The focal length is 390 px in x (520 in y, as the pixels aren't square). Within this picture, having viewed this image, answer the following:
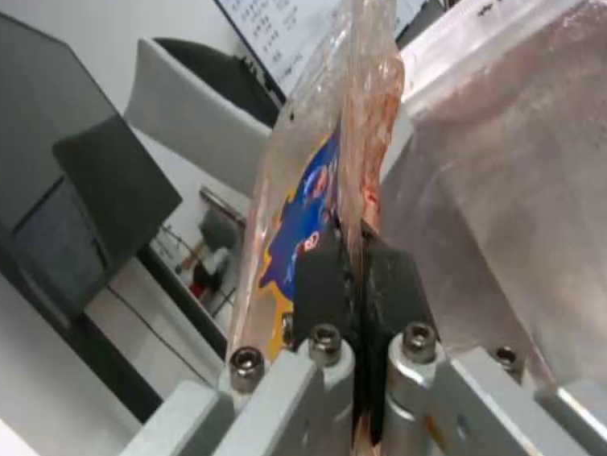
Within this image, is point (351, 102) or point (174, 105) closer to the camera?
point (351, 102)

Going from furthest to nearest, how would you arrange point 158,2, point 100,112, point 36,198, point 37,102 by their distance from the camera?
point 158,2, point 100,112, point 37,102, point 36,198

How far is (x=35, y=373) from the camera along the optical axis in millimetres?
759

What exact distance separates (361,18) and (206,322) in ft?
4.195

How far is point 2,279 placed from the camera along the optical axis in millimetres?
821

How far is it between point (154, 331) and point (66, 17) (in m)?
2.074

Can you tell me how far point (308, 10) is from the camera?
2577 mm

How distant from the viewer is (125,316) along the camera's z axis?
1141mm

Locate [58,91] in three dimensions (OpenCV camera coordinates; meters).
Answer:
(-0.646, -0.270, 1.052)

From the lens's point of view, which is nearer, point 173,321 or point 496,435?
point 496,435

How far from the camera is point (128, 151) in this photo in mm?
1260

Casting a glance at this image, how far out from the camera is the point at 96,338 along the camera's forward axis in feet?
2.588

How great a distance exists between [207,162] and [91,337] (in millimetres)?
1087

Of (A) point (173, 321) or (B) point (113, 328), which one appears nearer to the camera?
(B) point (113, 328)

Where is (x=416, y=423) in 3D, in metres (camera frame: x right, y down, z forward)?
(0.026, 0.034, 0.088)

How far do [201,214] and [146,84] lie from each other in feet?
4.407

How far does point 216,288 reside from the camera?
1.926 metres

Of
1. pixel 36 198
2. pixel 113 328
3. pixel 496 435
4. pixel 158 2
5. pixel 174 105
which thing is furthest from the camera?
pixel 158 2

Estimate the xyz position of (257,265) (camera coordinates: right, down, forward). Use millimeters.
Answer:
(-20, 12, 173)

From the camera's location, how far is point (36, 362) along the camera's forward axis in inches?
30.54

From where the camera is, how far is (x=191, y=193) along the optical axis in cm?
279.2

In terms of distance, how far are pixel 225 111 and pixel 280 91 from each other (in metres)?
1.078
